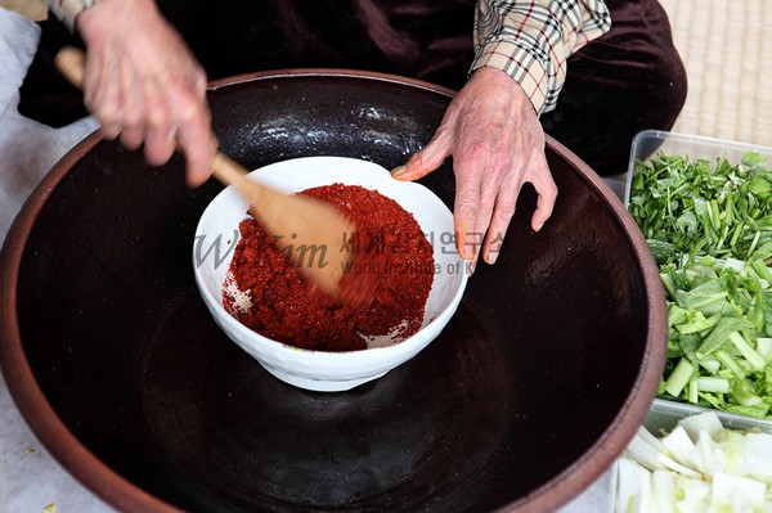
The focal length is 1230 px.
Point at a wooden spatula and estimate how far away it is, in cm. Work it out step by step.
Pixel: (272, 207)
Endpoints: (61, 50), (346, 264)
Span in pixels = √((346 - 61)² + (264 - 50)²) = 356 px
Physical span ≈ 30.2 cm
Distance = focal length × physical span / span in pixels = 1230 × 30.2 / 356 = 104.3 cm
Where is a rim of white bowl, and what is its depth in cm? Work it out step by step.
Pixel: (330, 354)
Endpoints: (196, 282), (466, 284)
Span in pixels = √((466 - 196)² + (284 - 282)²) = 270 px
Physical span ≈ 21.5 cm
Distance = focal length × physical span / span in pixels = 1230 × 21.5 / 270 = 97.9 cm
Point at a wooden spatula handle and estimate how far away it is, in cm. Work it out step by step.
Pixel: (76, 77)
Endpoints: (57, 54), (241, 179)
Span in pixels = √((241 - 57)² + (179 - 54)²) = 222 px
Physical span ≈ 17.6 cm
Distance = focal length × physical span / span in pixels = 1230 × 17.6 / 222 = 97.5 cm
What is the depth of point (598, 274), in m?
1.07
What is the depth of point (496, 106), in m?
1.13
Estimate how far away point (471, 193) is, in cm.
107.9
